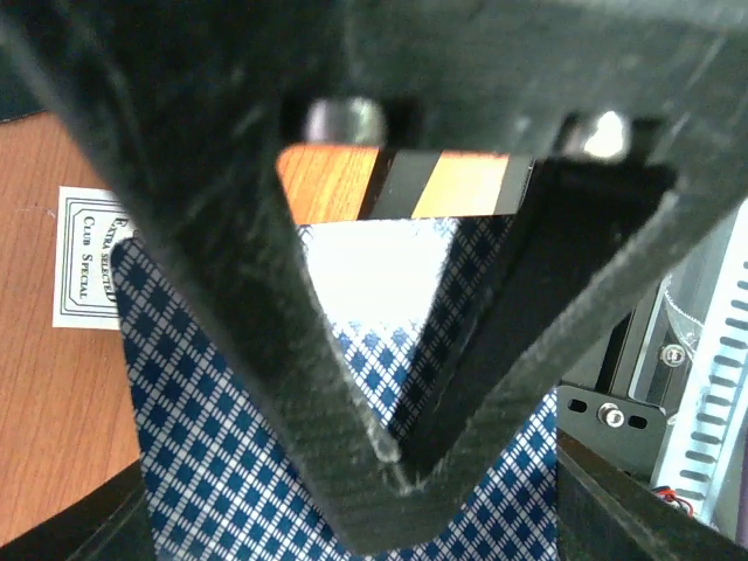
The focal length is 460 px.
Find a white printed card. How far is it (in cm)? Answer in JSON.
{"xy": [84, 257], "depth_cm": 20.7}
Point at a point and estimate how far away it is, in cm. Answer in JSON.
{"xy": [392, 456], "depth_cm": 6.5}
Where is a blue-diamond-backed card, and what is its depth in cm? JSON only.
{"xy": [234, 444], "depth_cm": 6.5}
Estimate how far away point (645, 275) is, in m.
0.050
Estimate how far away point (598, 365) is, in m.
0.251
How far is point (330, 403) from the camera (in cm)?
5.3
